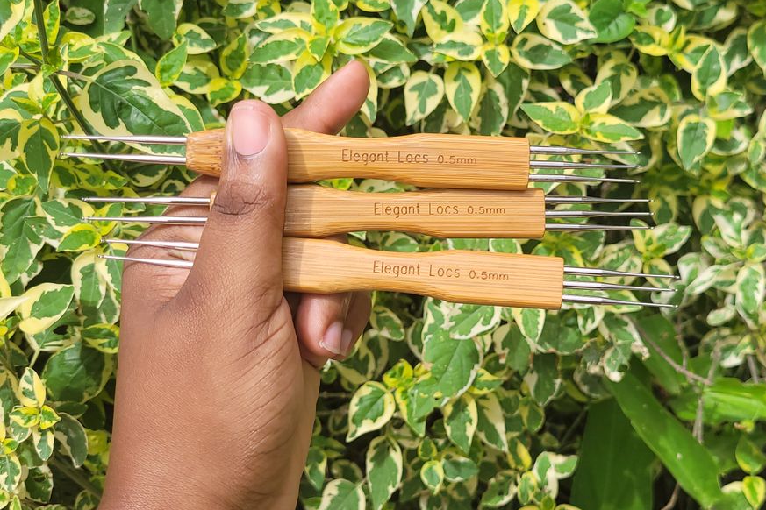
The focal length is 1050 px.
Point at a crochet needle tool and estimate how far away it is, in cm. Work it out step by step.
Location: (390, 158)
Edges: (63, 138), (637, 166)
Apparent size = sqrt((637 - 63)**2 + (166 - 138)**2) = 575 px
True size ~ 16.8 cm
Distance = focal length * true size / apparent size = 1050 * 16.8 / 575 = 30.7 cm
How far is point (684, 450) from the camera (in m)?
0.394
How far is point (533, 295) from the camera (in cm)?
30.3
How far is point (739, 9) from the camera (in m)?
0.404
